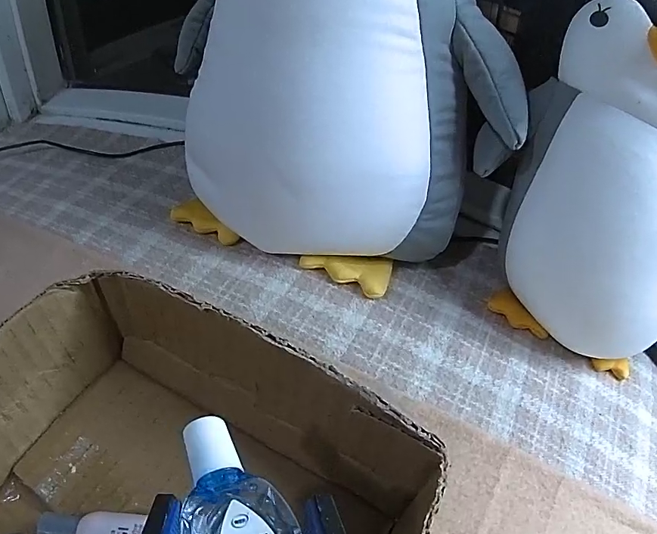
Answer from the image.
Who's farther from the camera here, the point at <209, 22> or the point at <113, 187>? Answer in JSON.
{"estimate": "point at <113, 187>"}
I need the actual distance from the point at <236, 76> to the point at <113, 187>, not the on-screen one. Answer in inches. A rough figure will do. Answer in JSON.
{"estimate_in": 7}
From where this photo was taken, how far away is the point at <95, 413> (inches)? A rough figure will do. Answer in JSON.
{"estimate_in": 7}
How do the point at <376, 473> and the point at <236, 76> compare, which is closer to the camera? Answer in JSON.
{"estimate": "point at <376, 473>"}
Distance of the point at <610, 402> from the lens (inches)? A rough figure will do. Answer in JSON.
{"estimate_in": 9}
In this photo, does the point at <429, 286> lie less than 20 inches from the point the shot was taken from? Answer in JSON.
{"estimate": true}
What distance separates the point at <610, 402> from the point at <209, 22> (inches)? A rough figure will do. Answer in JSON.
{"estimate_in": 13}
